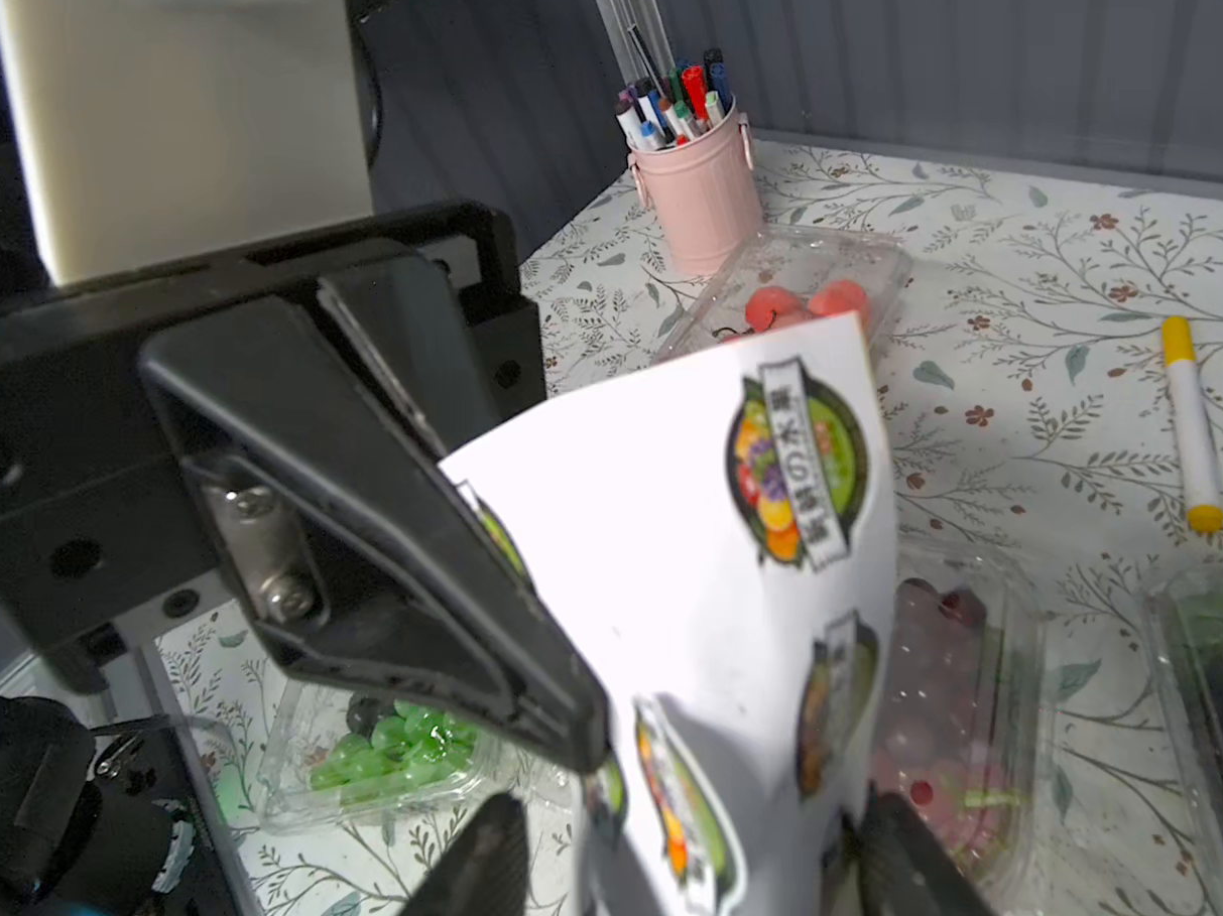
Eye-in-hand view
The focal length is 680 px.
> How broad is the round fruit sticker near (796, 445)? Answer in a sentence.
My estimate is 1.5 centimetres.
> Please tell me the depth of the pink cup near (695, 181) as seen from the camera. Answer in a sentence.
It's 54.8 centimetres away.
